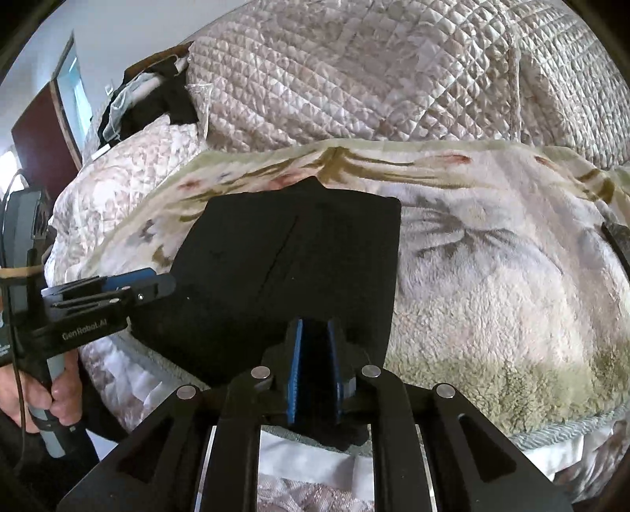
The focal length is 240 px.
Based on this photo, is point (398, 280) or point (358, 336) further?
point (398, 280)

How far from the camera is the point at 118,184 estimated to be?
0.379 m

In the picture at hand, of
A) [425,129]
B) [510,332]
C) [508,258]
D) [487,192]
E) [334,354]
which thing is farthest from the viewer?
[425,129]

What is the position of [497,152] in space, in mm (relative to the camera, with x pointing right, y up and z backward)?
(306, 185, -283)

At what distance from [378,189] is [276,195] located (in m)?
0.125

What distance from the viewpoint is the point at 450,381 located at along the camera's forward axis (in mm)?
104

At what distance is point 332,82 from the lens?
0.419 metres

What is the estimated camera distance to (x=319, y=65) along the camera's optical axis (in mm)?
404

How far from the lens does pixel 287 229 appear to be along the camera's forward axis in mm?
186

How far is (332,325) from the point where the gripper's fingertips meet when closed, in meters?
0.027

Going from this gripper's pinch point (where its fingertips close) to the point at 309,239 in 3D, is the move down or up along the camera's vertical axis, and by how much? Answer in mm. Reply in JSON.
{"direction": "up", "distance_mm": 54}

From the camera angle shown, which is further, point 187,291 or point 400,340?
point 187,291

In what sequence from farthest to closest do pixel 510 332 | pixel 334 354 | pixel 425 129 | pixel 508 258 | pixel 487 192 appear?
pixel 425 129 → pixel 487 192 → pixel 508 258 → pixel 510 332 → pixel 334 354

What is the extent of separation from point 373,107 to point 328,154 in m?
0.173

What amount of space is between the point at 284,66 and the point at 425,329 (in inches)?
23.55

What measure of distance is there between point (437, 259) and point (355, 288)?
78mm

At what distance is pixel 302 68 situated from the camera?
41.7cm

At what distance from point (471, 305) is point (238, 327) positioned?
0.479ft

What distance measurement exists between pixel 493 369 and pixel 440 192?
0.205 m

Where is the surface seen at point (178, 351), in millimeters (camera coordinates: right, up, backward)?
(-89, -57, -134)

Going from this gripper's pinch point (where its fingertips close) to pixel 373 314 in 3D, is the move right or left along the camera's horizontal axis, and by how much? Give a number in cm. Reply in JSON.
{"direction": "right", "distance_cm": 3.1}

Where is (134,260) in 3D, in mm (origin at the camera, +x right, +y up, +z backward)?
(-252, 6, -273)

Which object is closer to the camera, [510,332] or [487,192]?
[510,332]

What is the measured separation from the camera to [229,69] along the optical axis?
17.89 inches

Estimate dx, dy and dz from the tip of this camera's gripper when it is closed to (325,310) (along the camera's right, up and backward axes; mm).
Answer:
(6, 11, 0)

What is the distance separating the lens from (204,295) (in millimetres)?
159

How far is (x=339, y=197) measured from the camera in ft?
0.658
